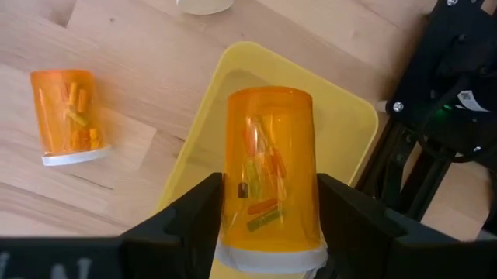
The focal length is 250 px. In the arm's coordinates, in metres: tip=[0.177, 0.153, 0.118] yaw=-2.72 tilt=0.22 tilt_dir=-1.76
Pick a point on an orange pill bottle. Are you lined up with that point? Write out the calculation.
Orange pill bottle: pixel (270, 155)
Where the gripper would land: (272, 182)
Gap right in the picture ≈ -0.005 m
Gap up in the picture ≈ 0.016 m
Picture right, in the arm's axes = (cos(yaw), sin(yaw)) = (cos(-2.72), sin(-2.72)) = (-0.912, -0.409)
Picture up, in the arm's axes = (-sin(yaw), cos(yaw)) = (0.409, -0.912)
Move = gap right × picture right + gap up × picture up = -0.005 × (-0.912, -0.409) + 0.016 × (0.409, -0.912) = (0.011, -0.013) m
New position = tip + move = (0.177, 0.153) + (0.011, -0.013) = (0.188, 0.140) m
Distance to move = √(0.011² + (-0.013)²) = 0.017 m
Lined up (within 0.02 m)? 0.017 < 0.02, so yes
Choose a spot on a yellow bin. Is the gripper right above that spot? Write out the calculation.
Yellow bin: pixel (353, 123)
Where the gripper would land: (272, 182)
Gap right in the picture ≈ 0.112 m
Gap up in the picture ≈ 0.010 m
Picture right, in the arm's axes = (cos(yaw), sin(yaw)) = (cos(-2.72), sin(-2.72)) = (-0.912, -0.409)
Picture up, in the arm's axes = (-sin(yaw), cos(yaw)) = (0.409, -0.912)
Move = gap right × picture right + gap up × picture up = 0.112 × (-0.912, -0.409) + 0.010 × (0.409, -0.912) = (-0.098, -0.055) m
New position = tip + move = (0.177, 0.153) + (-0.098, -0.055) = (0.079, 0.098) m
Distance to move = √((-0.098)² + (-0.055)²) = 0.112 m
Lined up (within 0.02 m)? 0.112 ≥ 0.02, so no
